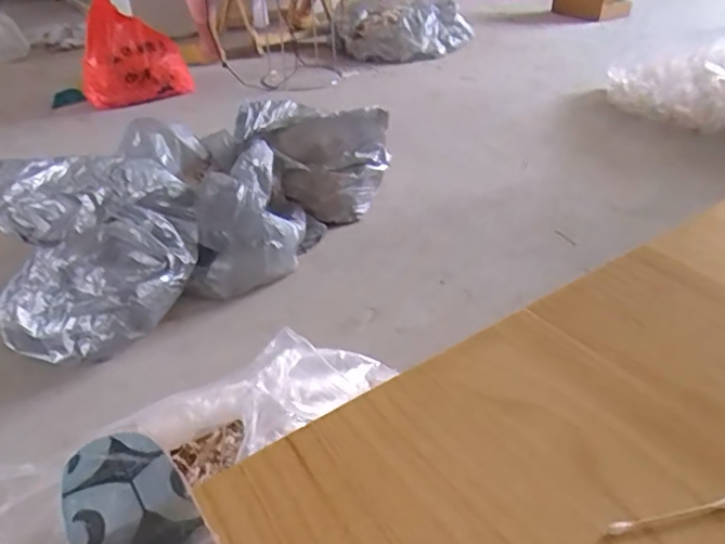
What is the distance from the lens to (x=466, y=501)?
0.313m

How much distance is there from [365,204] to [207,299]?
1.585ft

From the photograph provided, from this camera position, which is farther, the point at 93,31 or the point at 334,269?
the point at 93,31

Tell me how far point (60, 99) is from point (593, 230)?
1.880m

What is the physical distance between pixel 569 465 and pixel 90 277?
35.33 inches

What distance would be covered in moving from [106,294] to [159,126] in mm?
574

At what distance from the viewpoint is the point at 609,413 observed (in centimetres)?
35.7

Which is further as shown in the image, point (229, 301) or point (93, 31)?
point (93, 31)

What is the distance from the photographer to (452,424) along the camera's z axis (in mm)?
353

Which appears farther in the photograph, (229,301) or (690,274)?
(229,301)

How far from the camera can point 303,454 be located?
1.111 ft

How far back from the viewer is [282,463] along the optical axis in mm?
333

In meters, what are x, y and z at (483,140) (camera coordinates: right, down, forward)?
(0.388, -0.421, 1.945)

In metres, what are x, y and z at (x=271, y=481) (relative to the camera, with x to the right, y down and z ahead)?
(-0.049, 0.112, 0.324)

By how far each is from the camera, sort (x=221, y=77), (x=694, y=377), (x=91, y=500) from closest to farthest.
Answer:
(x=91, y=500)
(x=694, y=377)
(x=221, y=77)

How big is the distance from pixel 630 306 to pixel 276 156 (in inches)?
47.19

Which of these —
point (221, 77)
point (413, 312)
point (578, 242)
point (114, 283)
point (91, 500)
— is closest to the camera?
point (91, 500)

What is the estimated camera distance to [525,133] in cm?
198.4

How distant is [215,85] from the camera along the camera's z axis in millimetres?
2390

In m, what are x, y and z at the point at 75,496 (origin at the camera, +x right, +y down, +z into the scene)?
(-0.145, 0.113, 0.304)

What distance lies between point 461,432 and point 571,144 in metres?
1.730

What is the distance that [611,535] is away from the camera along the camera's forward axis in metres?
0.292

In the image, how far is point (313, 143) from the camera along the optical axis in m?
1.583
